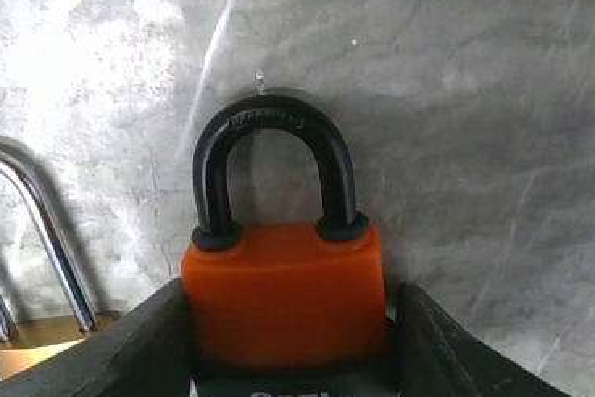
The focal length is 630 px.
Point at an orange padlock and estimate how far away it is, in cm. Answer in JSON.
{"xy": [287, 299], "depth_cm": 13.0}
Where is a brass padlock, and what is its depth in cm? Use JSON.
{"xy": [23, 344], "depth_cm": 14.9}
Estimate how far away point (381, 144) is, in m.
0.13
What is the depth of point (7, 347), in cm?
14.8
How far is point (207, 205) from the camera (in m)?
0.13
